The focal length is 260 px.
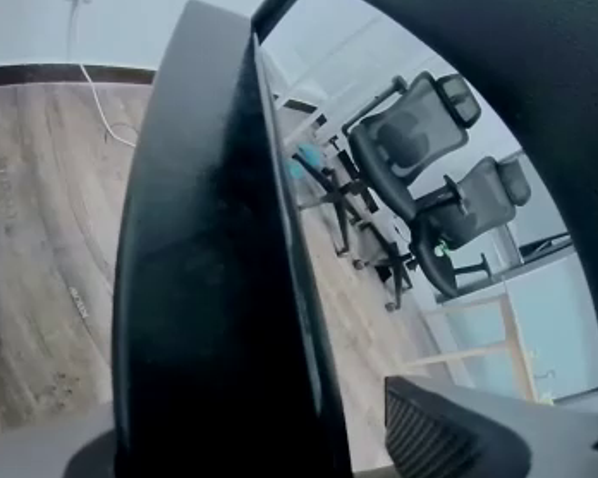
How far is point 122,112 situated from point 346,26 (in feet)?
4.441

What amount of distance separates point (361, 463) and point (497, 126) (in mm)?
2328

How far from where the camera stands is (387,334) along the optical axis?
1757 millimetres

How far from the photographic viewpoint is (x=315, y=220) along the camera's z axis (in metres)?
1.543

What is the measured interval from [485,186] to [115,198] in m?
2.003

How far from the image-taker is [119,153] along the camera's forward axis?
75.3cm

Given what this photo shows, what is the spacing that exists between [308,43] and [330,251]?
4.186 feet

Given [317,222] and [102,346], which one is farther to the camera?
[317,222]

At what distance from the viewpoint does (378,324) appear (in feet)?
5.612

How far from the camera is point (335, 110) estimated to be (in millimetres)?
1953

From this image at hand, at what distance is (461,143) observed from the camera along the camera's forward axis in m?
1.490

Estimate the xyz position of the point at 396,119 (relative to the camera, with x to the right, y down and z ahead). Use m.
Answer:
(0.579, -0.726, 1.440)

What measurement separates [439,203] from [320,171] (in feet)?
2.493

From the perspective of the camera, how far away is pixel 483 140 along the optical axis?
156.7cm

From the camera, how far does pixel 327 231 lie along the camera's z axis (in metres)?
1.606

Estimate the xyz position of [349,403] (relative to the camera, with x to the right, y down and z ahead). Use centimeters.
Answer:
(27.4, 88.4, 122.4)

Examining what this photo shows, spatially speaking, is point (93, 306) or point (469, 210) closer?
point (93, 306)

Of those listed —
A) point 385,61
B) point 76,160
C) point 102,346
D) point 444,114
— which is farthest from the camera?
point 385,61

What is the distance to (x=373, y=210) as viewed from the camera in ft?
6.875

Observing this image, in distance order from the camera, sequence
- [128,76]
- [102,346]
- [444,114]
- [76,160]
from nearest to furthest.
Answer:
1. [102,346]
2. [76,160]
3. [128,76]
4. [444,114]

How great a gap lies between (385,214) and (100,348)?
6.873ft

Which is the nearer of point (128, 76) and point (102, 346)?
point (102, 346)

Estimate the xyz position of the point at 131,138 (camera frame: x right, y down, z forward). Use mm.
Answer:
(-590, -363, 801)
